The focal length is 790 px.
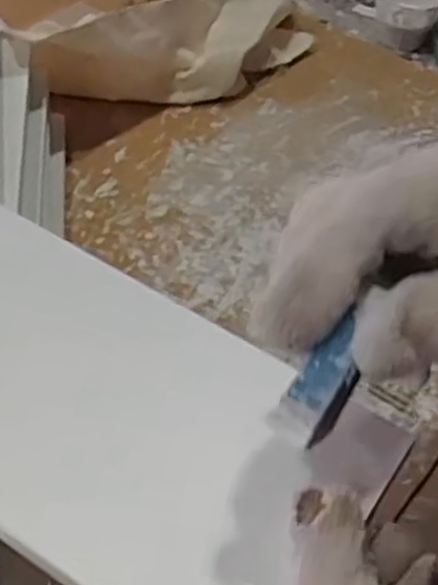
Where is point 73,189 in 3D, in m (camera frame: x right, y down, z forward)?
(-0.100, -0.071, 0.561)

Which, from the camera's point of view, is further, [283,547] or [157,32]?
[157,32]

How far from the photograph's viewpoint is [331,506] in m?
0.262

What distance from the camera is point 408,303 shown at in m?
0.228

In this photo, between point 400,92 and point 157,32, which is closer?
point 157,32

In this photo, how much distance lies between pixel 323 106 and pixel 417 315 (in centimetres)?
44.0

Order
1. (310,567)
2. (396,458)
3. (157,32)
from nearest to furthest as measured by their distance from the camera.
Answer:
(310,567) → (396,458) → (157,32)

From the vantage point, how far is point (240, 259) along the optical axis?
51.9cm

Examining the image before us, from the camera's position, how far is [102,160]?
1.913 ft

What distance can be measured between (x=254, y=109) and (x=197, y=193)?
0.117 m

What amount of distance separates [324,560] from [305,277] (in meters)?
0.098

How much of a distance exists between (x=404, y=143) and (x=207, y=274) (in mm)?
210

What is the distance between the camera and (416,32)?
719mm

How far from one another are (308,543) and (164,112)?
435 mm

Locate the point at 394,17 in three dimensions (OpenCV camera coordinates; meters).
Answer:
(0.158, -0.249, 0.704)

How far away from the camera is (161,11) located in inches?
22.78

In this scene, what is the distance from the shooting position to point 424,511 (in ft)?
1.319

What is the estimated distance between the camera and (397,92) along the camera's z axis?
658 mm

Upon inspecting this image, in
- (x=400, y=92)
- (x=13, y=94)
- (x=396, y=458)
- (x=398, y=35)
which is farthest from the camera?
(x=398, y=35)

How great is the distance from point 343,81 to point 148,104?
16.6cm

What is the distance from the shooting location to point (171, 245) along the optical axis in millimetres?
525

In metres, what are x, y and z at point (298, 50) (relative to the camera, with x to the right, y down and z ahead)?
(0.069, -0.210, 0.682)

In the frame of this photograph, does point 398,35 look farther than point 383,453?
Yes
